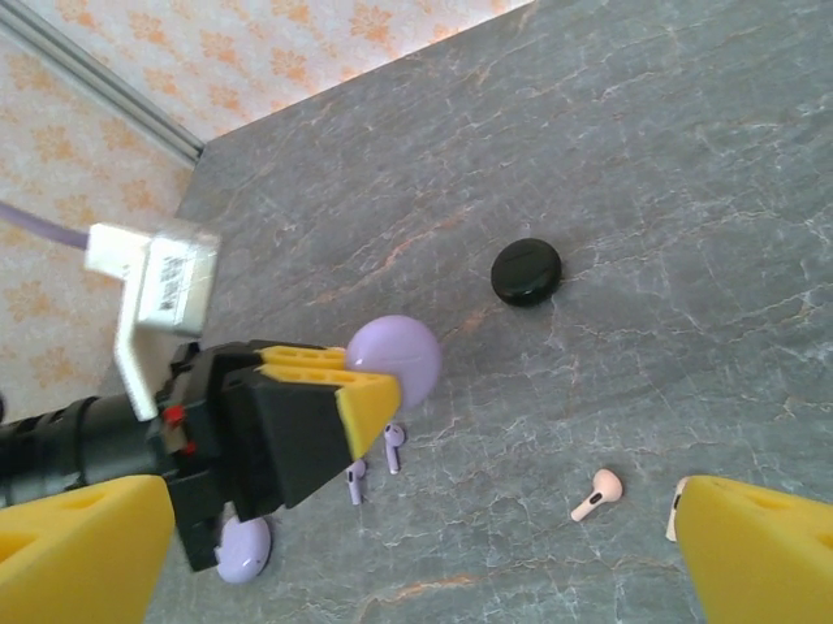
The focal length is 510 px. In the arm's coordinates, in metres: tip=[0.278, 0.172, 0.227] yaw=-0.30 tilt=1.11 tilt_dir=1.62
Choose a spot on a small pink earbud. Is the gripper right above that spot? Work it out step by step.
Small pink earbud: pixel (605, 481)
Spot straight below the gripper: (667, 570)
Gap right in the image ≈ -0.018 m
Gap up in the image ≈ 0.042 m
Image right, in the arm's axes = (cos(yaw), sin(yaw)) = (cos(-0.30), sin(-0.30)) = (0.955, -0.296)
Image up, in the arm's axes = (-sin(yaw), cos(yaw)) = (0.296, 0.955)
Move = gap right * image right + gap up * image up = -0.018 * (0.955, -0.296) + 0.042 * (0.296, 0.955) = (-0.005, 0.045) m
Goal = tip + move = (0.278, 0.172) + (-0.005, 0.045) = (0.273, 0.217) m
Distance to move = sqrt((-0.005)^2 + 0.045^2) = 0.045 m
Lined up (within 0.02 m)? 0.045 >= 0.02, so no
